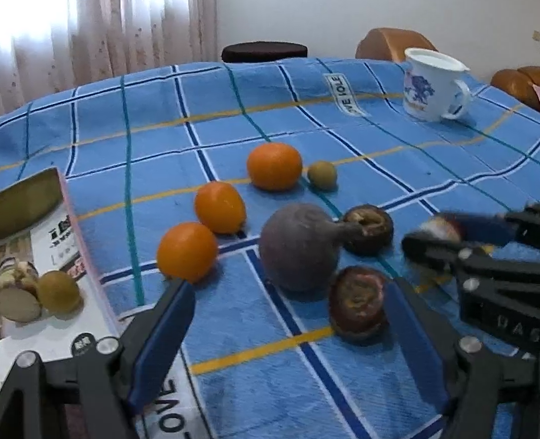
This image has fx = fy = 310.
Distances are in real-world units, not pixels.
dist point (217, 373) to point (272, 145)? 185 mm
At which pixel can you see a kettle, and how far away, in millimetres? No kettle in view, so I can't say.
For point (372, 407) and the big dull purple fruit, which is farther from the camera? the big dull purple fruit
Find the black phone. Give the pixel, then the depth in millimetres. I can't see the black phone here.
